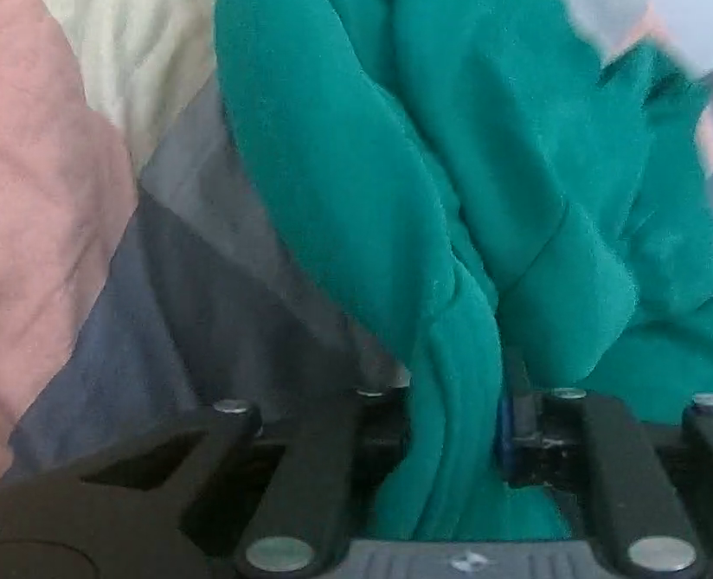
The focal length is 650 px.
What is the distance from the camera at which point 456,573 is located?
0.063 m

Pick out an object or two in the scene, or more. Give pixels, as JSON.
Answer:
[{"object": "crumpled green garment", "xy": [440, 83]}]

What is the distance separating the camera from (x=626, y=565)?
0.059m

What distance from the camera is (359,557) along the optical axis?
0.066 meters

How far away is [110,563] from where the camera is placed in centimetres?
6.3

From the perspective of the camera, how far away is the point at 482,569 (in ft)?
0.207

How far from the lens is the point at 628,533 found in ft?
0.210

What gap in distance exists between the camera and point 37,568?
2.42 inches

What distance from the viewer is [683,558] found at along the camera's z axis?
0.058m
